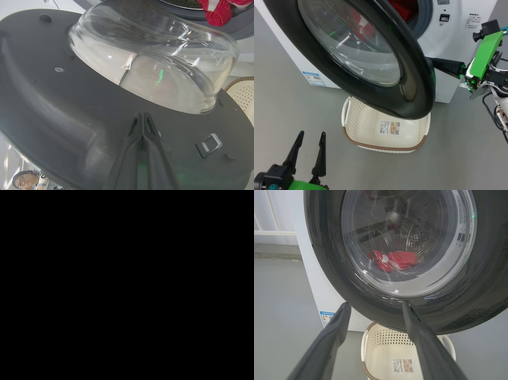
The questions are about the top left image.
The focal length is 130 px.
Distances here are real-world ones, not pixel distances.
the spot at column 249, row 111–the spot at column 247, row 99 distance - 5.2 cm
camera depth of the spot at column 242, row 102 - 42.1 cm
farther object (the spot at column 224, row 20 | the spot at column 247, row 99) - the spot at column 247, row 99
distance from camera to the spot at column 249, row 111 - 43.4 cm
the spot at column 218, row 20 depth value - 28.2 cm
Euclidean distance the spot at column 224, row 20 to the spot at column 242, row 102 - 31.0 cm
